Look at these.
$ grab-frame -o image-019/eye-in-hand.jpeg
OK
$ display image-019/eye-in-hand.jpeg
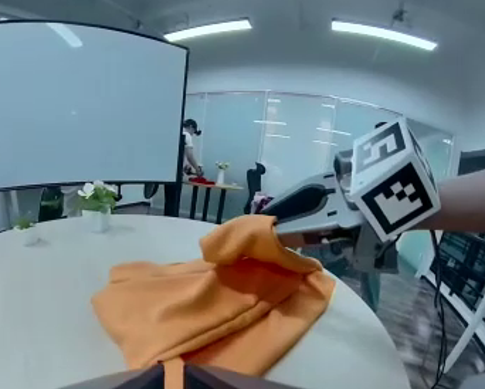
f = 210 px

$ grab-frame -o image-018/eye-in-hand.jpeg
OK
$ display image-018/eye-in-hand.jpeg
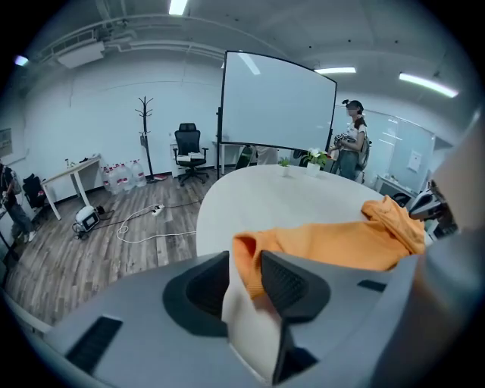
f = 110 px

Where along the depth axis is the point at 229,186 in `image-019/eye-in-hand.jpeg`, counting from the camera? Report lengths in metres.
2.96 m

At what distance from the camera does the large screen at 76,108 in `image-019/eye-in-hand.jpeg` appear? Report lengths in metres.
0.90 m

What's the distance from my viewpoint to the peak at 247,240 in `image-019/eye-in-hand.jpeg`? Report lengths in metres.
0.27 m

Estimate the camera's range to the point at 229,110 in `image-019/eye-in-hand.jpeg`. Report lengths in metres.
3.97 m

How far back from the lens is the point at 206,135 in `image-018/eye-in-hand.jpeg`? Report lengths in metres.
2.43 m

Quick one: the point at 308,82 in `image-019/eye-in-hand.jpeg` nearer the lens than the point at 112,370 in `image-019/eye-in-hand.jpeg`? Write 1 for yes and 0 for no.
0

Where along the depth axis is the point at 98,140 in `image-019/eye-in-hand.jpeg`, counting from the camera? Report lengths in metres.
1.01 m

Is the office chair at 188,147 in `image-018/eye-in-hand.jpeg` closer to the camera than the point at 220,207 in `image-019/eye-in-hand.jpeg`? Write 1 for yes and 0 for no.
1

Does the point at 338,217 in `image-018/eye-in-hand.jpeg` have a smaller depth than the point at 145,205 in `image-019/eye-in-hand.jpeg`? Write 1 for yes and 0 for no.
1

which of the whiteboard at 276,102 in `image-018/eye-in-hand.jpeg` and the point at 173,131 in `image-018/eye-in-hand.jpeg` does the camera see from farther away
The point at 173,131 in `image-018/eye-in-hand.jpeg`

